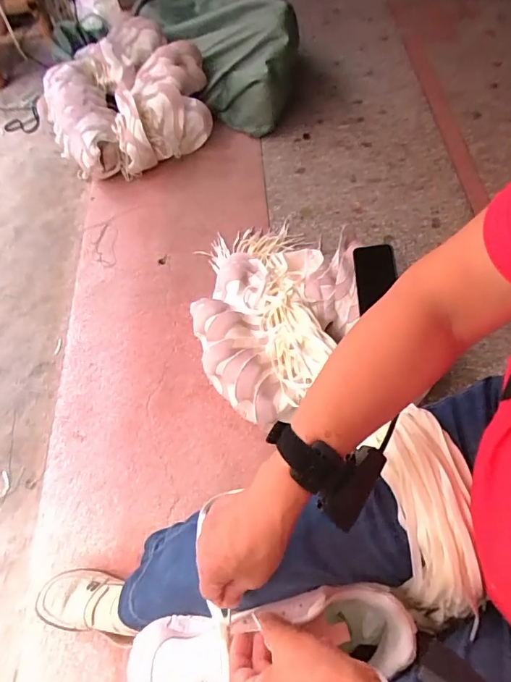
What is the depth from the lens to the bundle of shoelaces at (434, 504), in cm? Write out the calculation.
Edges: (413, 405), (440, 628)
Physical size parallel to the image plane ≈ 20.9 cm
Size in pixels = √((440 − 413)² + (628 − 405)²) = 225 px
Focal length ≈ 430 px
Distance = focal length × physical size / size in pixels = 430 × 20.9 / 225 = 39.9 cm
